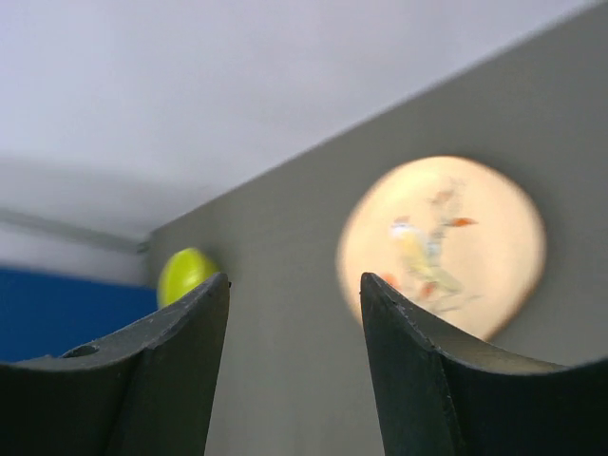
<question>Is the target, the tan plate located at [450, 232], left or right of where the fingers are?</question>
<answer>right</answer>
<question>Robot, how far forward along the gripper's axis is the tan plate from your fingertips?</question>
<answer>roughly 0.160 meters</answer>
